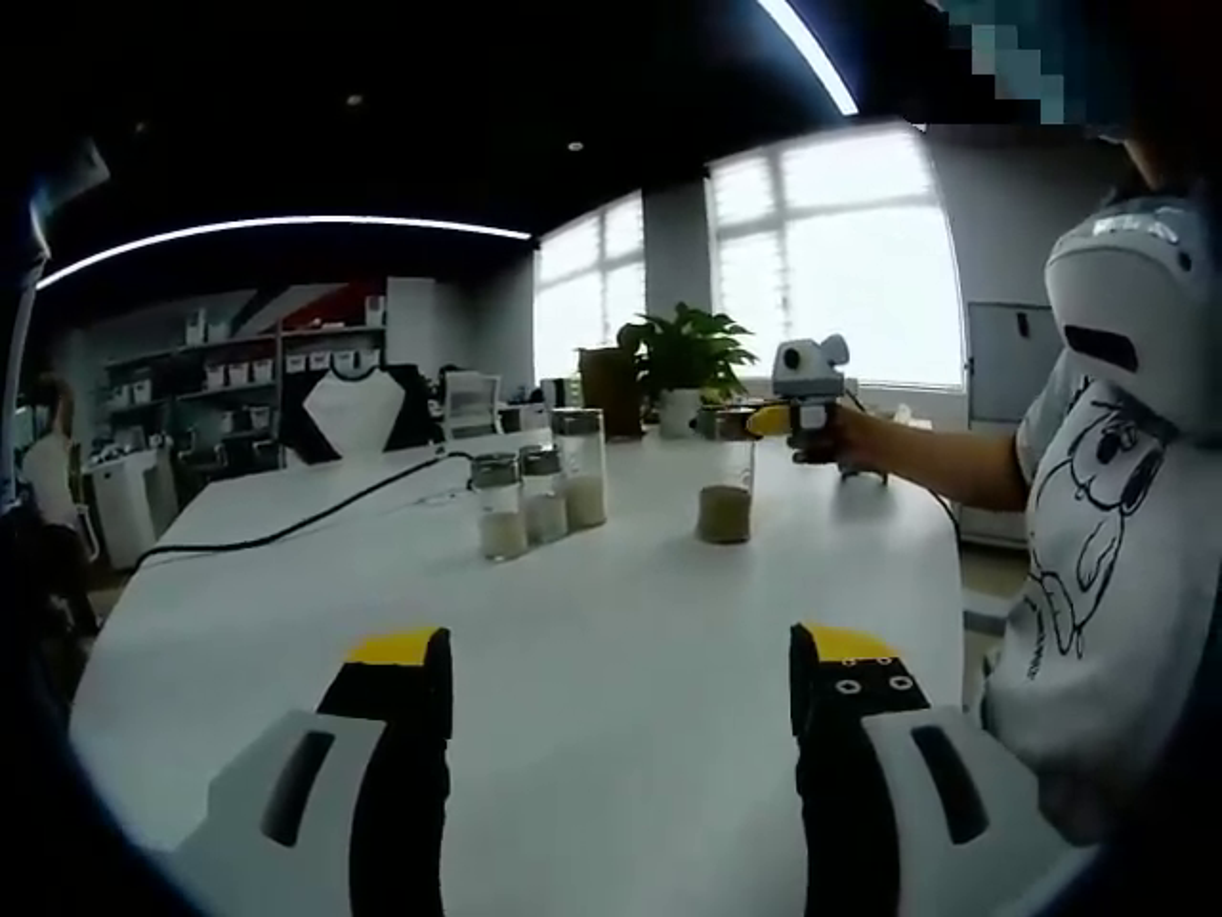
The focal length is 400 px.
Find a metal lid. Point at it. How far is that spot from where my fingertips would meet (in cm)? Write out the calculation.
Where the fingertips would meet: pixel (613, 606), depth ≈ 12.4 cm
Metal lid: pixel (493, 469), depth ≈ 32.9 cm
Ahead = object depth − fingertip depth = 32.9 − 12.4 = 20.5 cm
Right of the fingertips ≈ -10.7 cm
Down from the fingertips ≈ -3.6 cm
Distance = √(ahead² + right² + down²) = √(20.5² + (-10.7)² + (-3.6)²) = 23.4 cm
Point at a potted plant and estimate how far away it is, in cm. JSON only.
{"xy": [690, 354], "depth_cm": 103.2}
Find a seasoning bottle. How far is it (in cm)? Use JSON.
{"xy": [575, 425], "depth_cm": 40.4}
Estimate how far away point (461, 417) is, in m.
2.967
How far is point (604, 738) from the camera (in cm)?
14.5
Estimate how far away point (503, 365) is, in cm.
494.4
